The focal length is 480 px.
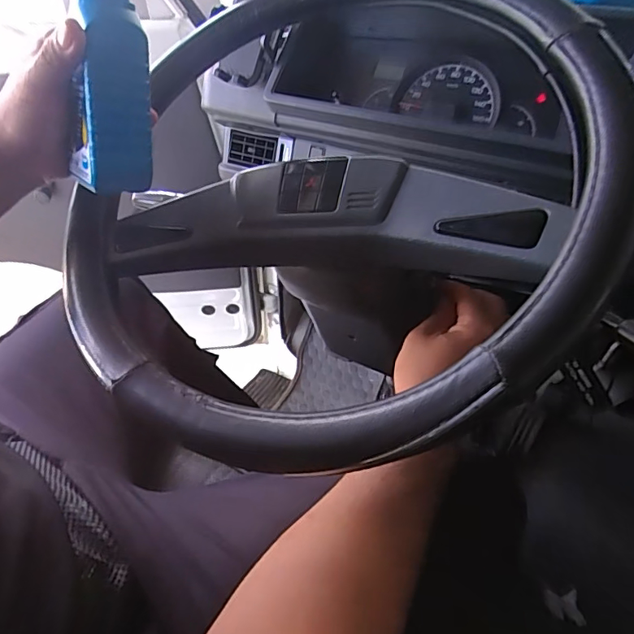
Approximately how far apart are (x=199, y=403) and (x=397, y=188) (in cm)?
19.6

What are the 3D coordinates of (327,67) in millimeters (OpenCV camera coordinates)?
(13, -353, 670)

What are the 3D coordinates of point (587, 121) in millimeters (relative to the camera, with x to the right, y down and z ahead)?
(161, -118, 296)

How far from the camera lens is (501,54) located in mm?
549

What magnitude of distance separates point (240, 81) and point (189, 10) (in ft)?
1.123

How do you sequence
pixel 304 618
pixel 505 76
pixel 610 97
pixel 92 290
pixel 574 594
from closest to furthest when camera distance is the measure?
pixel 304 618, pixel 610 97, pixel 92 290, pixel 505 76, pixel 574 594

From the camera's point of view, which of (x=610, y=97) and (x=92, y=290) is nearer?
(x=610, y=97)

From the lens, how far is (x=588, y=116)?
295 mm

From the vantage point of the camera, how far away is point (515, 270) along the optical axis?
29.0cm

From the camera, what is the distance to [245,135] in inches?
27.10

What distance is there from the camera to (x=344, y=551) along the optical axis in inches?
10.90

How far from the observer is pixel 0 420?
40.6 centimetres

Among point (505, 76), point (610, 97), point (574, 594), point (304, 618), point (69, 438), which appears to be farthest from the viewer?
point (574, 594)

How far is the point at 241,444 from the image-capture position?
0.278m

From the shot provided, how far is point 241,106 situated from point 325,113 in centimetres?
12.3

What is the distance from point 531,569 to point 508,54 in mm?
734

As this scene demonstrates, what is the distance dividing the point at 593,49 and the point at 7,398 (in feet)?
1.783

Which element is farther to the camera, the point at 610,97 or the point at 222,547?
the point at 222,547

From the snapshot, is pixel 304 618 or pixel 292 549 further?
pixel 292 549

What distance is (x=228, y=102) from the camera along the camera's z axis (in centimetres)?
60.6

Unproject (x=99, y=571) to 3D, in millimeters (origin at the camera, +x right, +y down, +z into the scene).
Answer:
(-141, 165, 309)

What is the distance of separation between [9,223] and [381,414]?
100.2cm

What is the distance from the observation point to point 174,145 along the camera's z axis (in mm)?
743
